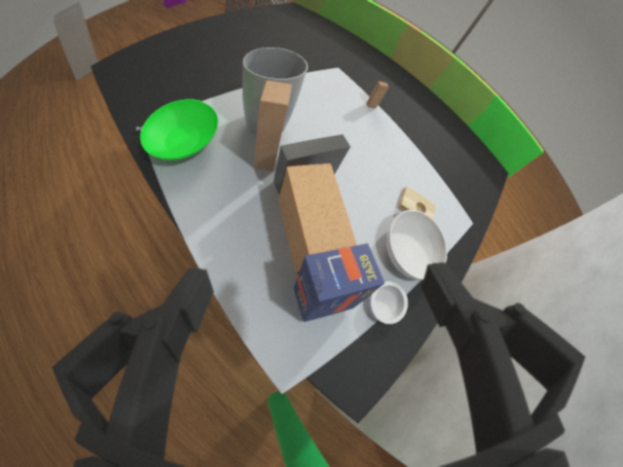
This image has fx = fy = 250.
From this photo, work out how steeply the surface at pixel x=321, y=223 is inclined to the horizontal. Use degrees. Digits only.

0

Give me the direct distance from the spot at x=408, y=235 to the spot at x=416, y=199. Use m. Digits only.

0.06

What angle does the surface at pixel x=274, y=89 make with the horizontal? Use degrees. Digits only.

0

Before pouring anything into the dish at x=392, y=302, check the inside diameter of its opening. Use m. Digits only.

0.04

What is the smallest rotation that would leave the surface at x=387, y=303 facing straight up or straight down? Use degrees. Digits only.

0

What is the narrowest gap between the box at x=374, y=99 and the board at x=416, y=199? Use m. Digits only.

0.19

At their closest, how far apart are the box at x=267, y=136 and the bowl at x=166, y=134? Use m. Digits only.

0.06

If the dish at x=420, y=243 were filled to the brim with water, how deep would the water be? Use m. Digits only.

0.02

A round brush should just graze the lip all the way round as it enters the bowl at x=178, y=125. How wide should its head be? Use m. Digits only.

0.11

